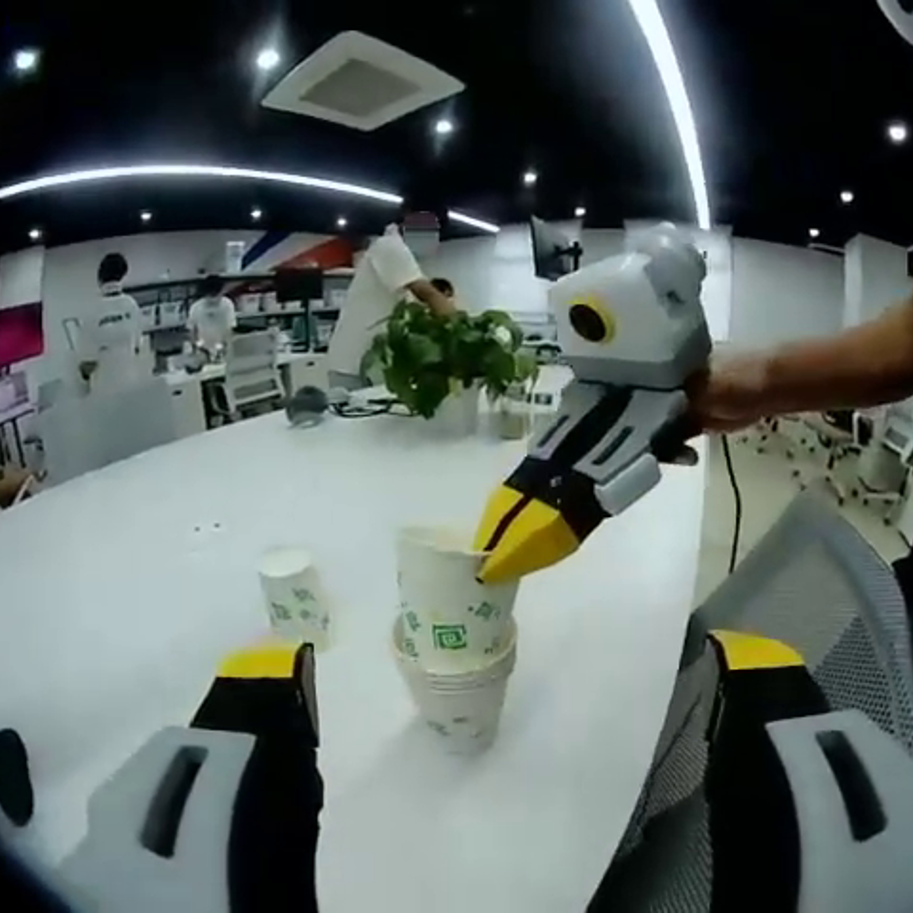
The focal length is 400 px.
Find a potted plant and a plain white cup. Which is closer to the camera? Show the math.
Potted plant: pixel (434, 362), depth ≈ 77.9 cm
Plain white cup: pixel (299, 613), depth ≈ 28.3 cm
Comparison: 28.3 < 77.9
Answer: plain white cup
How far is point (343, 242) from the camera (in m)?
5.65
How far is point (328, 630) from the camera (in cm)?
30.7
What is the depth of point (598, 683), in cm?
28.5
